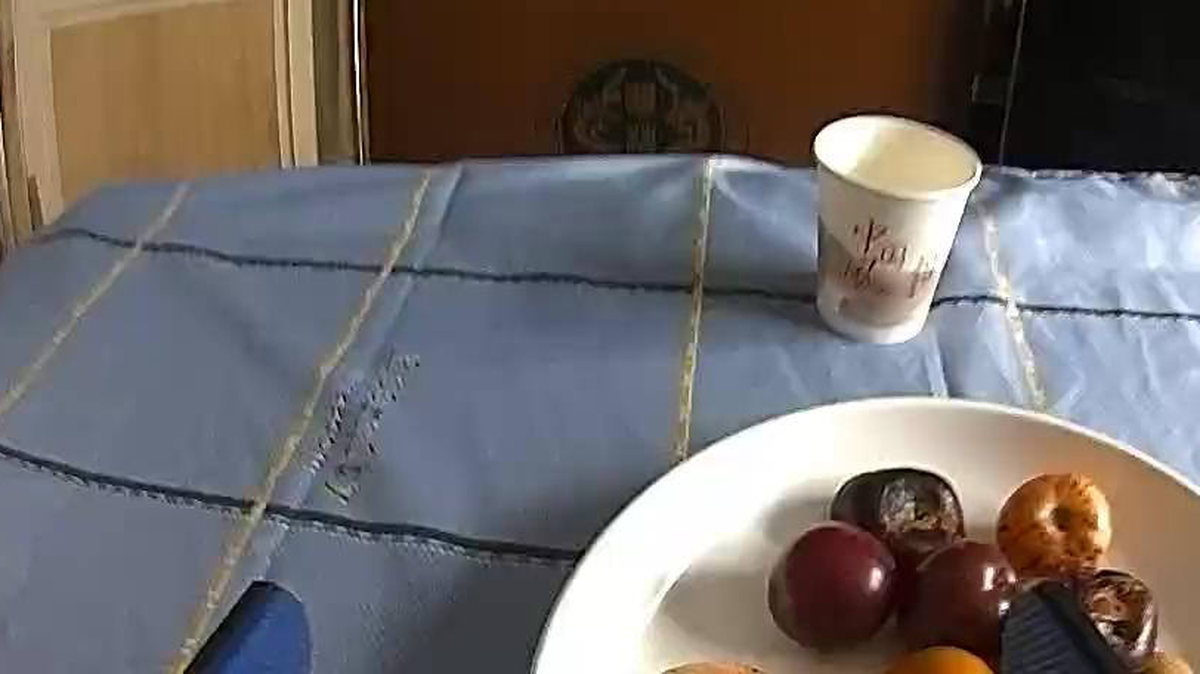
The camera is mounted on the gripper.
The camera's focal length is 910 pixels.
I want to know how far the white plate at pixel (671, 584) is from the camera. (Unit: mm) 279 millimeters
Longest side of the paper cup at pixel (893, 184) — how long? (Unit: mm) 104 millimeters
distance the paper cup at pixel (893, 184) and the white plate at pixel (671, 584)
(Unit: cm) 21.2 centimeters
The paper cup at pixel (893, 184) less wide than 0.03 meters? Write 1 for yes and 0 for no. 0
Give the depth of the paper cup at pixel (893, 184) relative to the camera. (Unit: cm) 39.3 centimeters
